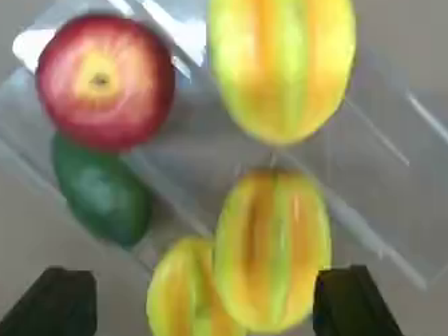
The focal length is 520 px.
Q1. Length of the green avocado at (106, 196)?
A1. 9.3 cm or so.

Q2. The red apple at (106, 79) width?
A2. I'd estimate 7.3 cm.

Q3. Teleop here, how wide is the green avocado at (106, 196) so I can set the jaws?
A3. Around 4.9 cm, I'd say.

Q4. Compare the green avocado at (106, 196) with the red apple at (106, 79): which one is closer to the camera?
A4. I'd say the red apple.

